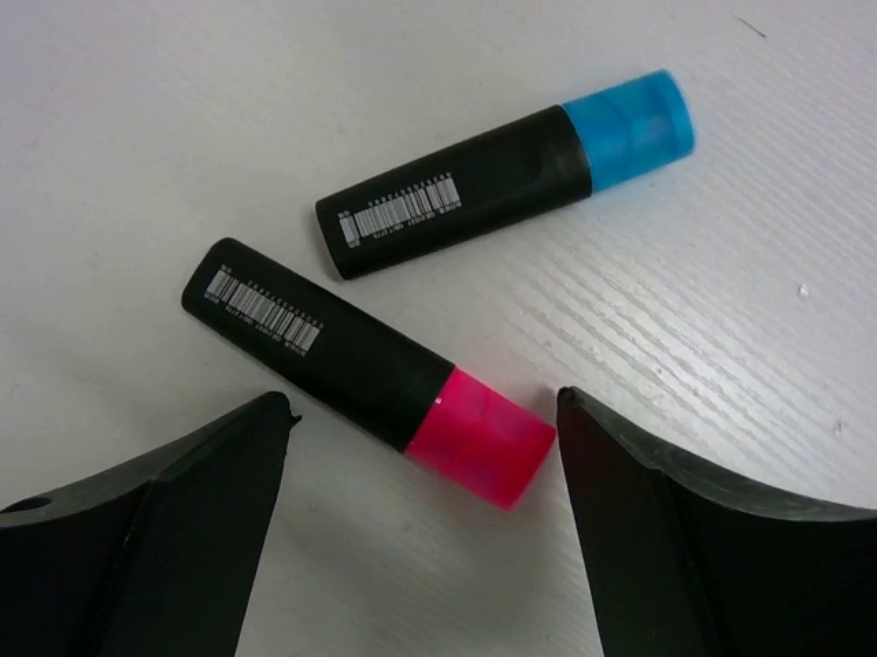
A tight bounding box around the pink marker located at (363, 370) must grow to also include the blue marker located at (500, 170). Which side edge has to be pushed outward, the left or right one?
Answer:
Right
In a top-to-bottom list of what's in the photo, would the pink marker located at (363, 370) be placed ahead of the blue marker located at (500, 170)?
Answer:
No
Once the image is turned upside down by a half-turn rotation, is the pink marker located at (363, 370) on the left or right of the blue marker located at (500, 170)?
Answer:
Right
Measuring distance in pixels from the image's bottom edge, which of the pink marker located at (363, 370) or the blue marker located at (500, 170) is farther?
Answer:
The blue marker
